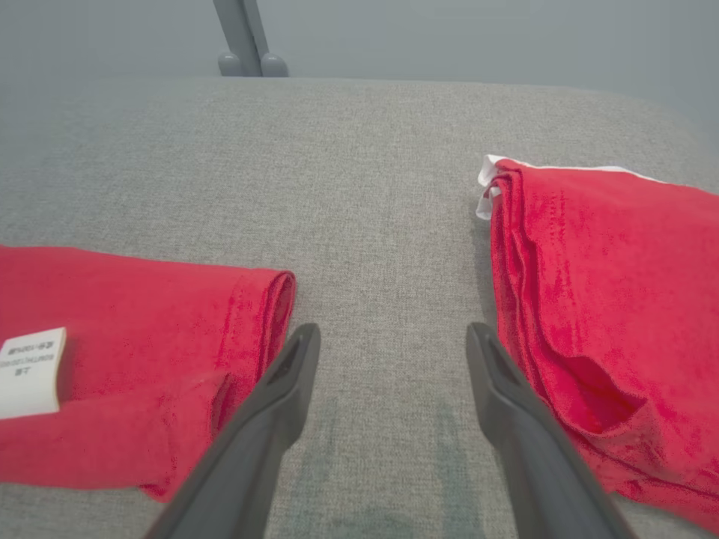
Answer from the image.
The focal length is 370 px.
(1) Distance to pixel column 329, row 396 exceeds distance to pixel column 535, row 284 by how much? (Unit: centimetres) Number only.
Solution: 2.0
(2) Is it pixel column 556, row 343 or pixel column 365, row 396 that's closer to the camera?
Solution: pixel column 556, row 343
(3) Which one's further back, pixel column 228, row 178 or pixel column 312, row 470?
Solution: pixel column 228, row 178
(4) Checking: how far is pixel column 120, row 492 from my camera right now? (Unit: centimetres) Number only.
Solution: 13.3
